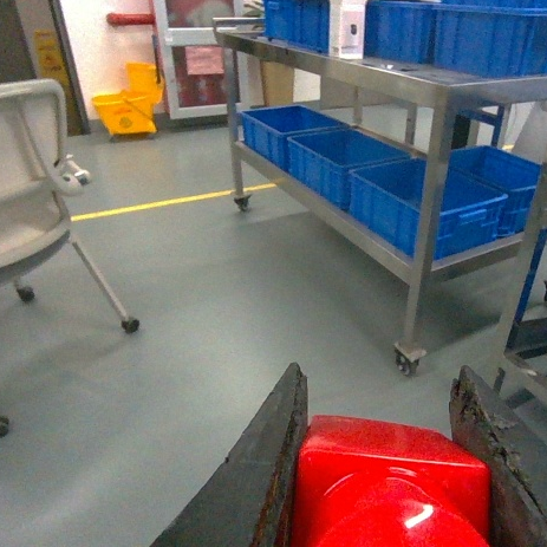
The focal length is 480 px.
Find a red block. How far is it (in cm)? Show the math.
Location: (379, 482)
Edges: (297, 481), (489, 481)
Size in pixels = 489 - 297 = 192 px
Real size ≈ 3.2 cm
Depth = focal length × real size / size in pixels = 480 × 3.2 / 192 = 8.0 cm
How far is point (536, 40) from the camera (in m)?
1.236
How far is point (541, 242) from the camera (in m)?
1.084
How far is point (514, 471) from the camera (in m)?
0.070
